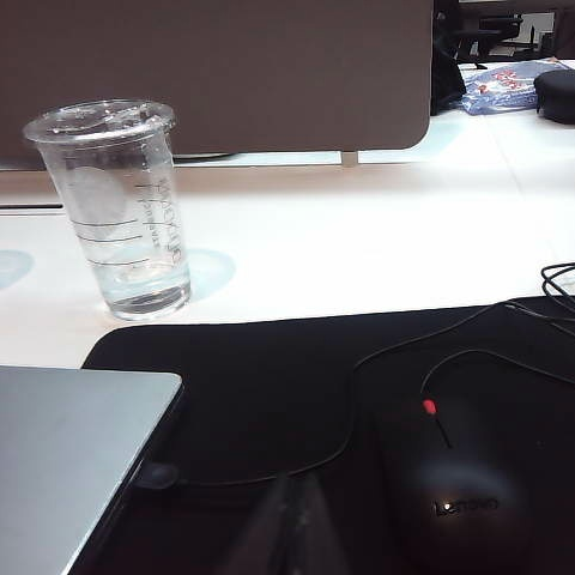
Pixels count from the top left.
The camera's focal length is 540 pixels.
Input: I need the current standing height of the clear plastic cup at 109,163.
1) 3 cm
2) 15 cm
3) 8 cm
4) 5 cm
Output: 2) 15 cm
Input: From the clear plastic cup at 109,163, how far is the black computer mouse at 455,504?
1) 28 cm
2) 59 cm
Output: 1) 28 cm
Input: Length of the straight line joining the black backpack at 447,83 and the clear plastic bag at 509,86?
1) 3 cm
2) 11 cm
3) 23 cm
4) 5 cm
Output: 2) 11 cm
